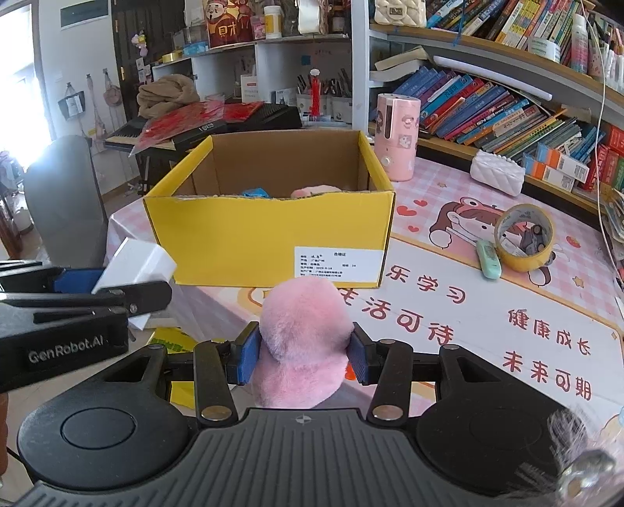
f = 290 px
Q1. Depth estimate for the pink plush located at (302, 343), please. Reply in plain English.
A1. Around 11.5cm.

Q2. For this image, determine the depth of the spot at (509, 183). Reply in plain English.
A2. I'd say 47.6cm.

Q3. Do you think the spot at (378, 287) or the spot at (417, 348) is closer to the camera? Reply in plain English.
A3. I'd say the spot at (417, 348).

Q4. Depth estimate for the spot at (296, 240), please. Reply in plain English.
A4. 27.6cm, roughly.

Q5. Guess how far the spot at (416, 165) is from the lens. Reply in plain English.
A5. I'd estimate 60.0cm.

